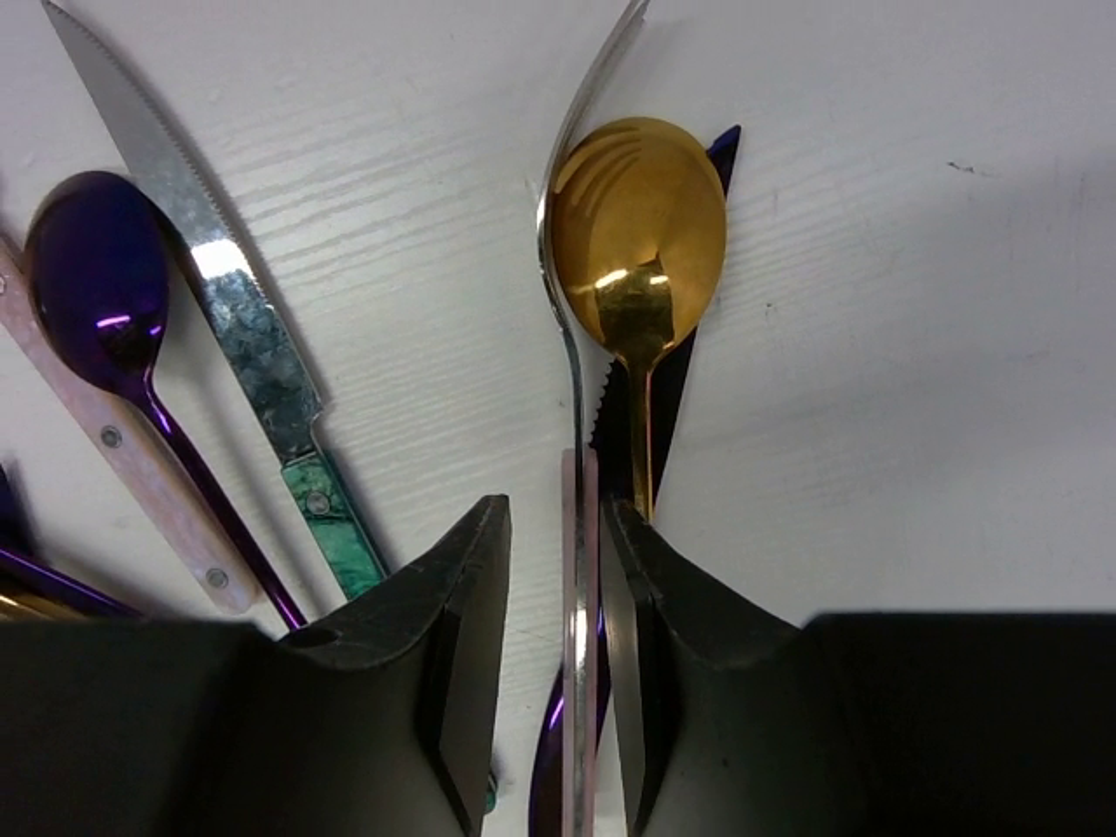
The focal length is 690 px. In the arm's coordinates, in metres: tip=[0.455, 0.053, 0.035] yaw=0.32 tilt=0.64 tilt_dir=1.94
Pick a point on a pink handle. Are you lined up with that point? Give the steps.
Pink handle: pixel (149, 489)
Where the gripper would land if lowered straight down: (558, 474)
Error right in the image ≈ -0.107 m
Error up in the image ≈ -0.002 m
Image right, in the arm's axes = (cos(yaw), sin(yaw)) = (cos(0.32), sin(0.32)) = (0.949, 0.315)
Image up, in the arm's axes = (-sin(yaw), cos(yaw)) = (-0.315, 0.949)
Move = error right · image right + error up · image up = -0.107 · (0.949, 0.315) + (-0.002) · (-0.315, 0.949) = (-0.101, -0.036) m
Target = tip + move = (0.455, 0.053) + (-0.101, -0.036) = (0.354, 0.017) m
Distance to move = √((-0.101)² + (-0.036)²) = 0.107 m
Lined up (within 0.02 m)? 0.107 ≥ 0.02, so no
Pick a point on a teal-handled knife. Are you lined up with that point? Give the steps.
Teal-handled knife: pixel (262, 367)
Where the gripper would land if lowered straight down: (558, 474)
Error right in the image ≈ -0.074 m
Error up in the image ≈ 0.029 m
Image right, in the arm's axes = (cos(yaw), sin(yaw)) = (cos(0.32), sin(0.32)) = (0.949, 0.315)
Image up, in the arm's axes = (-sin(yaw), cos(yaw)) = (-0.315, 0.949)
Move = error right · image right + error up · image up = -0.074 · (0.949, 0.315) + 0.029 · (-0.315, 0.949) = (-0.079, 0.004) m
Target = tip + move = (0.455, 0.053) + (-0.079, 0.004) = (0.376, 0.057) m
Distance to move = √((-0.079)² + 0.004²) = 0.079 m
Lined up (within 0.02 m)? 0.079 ≥ 0.02, so no
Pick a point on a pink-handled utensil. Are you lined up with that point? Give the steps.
Pink-handled utensil: pixel (569, 523)
Where the gripper would land if lowered straight down: (558, 474)
Error right in the image ≈ 0.002 m
Error up in the image ≈ -0.012 m
Image right, in the arm's axes = (cos(yaw), sin(yaw)) = (cos(0.32), sin(0.32)) = (0.949, 0.315)
Image up, in the arm's axes = (-sin(yaw), cos(yaw)) = (-0.315, 0.949)
Move = error right · image right + error up · image up = 0.002 · (0.949, 0.315) + (-0.012) · (-0.315, 0.949) = (0.006, -0.011) m
Target = tip + move = (0.455, 0.053) + (0.006, -0.011) = (0.461, 0.042) m
Distance to move = √(0.006² + (-0.011)²) = 0.013 m
Lined up (within 0.02 m)? 0.013 < 0.02, so yes
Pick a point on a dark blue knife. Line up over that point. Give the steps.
Dark blue knife: pixel (672, 393)
Where the gripper would land if lowered straight down: (558, 474)
Error right in the image ≈ 0.028 m
Error up in the image ≈ 0.021 m
Image right, in the arm's axes = (cos(yaw), sin(yaw)) = (cos(0.32), sin(0.32)) = (0.949, 0.315)
Image up, in the arm's axes = (-sin(yaw), cos(yaw)) = (-0.315, 0.949)
Move = error right · image right + error up · image up = 0.028 · (0.949, 0.315) + 0.021 · (-0.315, 0.949) = (0.020, 0.029) m
Target = tip + move = (0.455, 0.053) + (0.020, 0.029) = (0.475, 0.082) m
Distance to move = √(0.020² + 0.029²) = 0.035 m
Lined up to begin with (within 0.02 m)? 0.035 ≥ 0.02, so no
